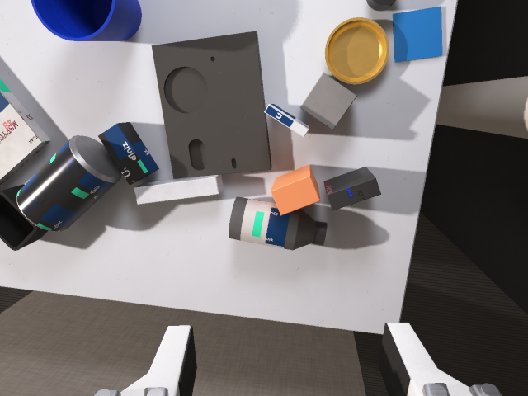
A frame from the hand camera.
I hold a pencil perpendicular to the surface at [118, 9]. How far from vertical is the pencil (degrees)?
Roughly 82°
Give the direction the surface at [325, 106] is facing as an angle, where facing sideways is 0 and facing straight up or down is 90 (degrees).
Roughly 90°
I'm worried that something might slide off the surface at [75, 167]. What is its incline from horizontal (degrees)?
Roughly 1°
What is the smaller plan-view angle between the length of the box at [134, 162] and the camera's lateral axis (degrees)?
Roughly 60°
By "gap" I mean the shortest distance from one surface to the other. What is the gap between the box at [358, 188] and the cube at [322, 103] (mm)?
Roughly 60 millimetres
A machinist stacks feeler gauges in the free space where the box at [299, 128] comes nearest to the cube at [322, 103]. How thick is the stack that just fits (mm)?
Roughly 13 millimetres
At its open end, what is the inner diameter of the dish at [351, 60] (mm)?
Roughly 66 millimetres
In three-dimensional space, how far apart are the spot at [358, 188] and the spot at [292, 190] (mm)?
Roughly 70 millimetres
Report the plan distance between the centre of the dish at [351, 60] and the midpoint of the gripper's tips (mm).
Roughly 157 millimetres
